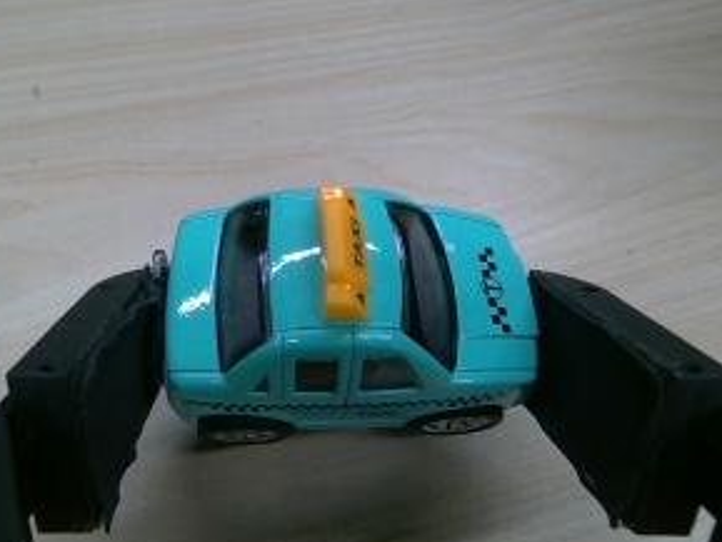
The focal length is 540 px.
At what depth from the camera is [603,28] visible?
20.2 cm

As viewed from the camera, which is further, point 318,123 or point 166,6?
point 166,6

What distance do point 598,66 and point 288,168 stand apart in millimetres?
113

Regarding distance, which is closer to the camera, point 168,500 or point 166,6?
point 168,500

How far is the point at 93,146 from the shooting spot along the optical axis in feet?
0.486

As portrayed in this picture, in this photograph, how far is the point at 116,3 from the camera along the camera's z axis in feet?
0.601

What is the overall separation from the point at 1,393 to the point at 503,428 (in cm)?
10.9

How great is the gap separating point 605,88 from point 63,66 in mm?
174

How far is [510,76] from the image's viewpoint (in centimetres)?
18.2

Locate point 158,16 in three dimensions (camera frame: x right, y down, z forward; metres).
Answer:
(-0.071, -0.089, 0.182)

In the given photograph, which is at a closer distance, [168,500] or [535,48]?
[168,500]

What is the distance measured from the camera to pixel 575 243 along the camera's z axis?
0.489 feet

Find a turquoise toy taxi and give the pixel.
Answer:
(343, 318)

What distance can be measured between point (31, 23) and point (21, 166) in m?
0.067

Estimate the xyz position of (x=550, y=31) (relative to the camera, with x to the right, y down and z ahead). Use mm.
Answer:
(65, -83, 198)

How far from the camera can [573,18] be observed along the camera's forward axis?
0.203 metres

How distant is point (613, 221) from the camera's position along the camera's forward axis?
0.507 feet

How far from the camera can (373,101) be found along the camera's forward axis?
0.557 feet
